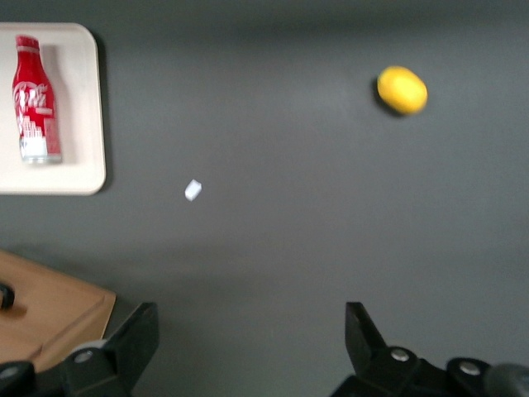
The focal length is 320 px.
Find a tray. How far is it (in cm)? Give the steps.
Location: (69, 50)
Edges: (52, 23), (52, 193)
Apparent size = 193 − 23 = 170 px
Physical size ≈ 27.6 cm
Distance = focal length × physical size ÷ apparent size = 320 × 27.6 ÷ 170 = 52.0 cm
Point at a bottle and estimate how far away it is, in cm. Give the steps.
Location: (34, 98)
Edges: (26, 35), (41, 162)
Apparent size = √((41 − 26)² + (162 − 35)²) = 128 px
Physical size ≈ 18.7 cm
Distance = focal length × physical size ÷ apparent size = 320 × 18.7 ÷ 128 = 46.8 cm
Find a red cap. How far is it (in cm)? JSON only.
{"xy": [22, 40], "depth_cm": 46.8}
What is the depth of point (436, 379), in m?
0.092
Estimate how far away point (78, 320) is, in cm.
47.5
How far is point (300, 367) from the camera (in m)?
0.591
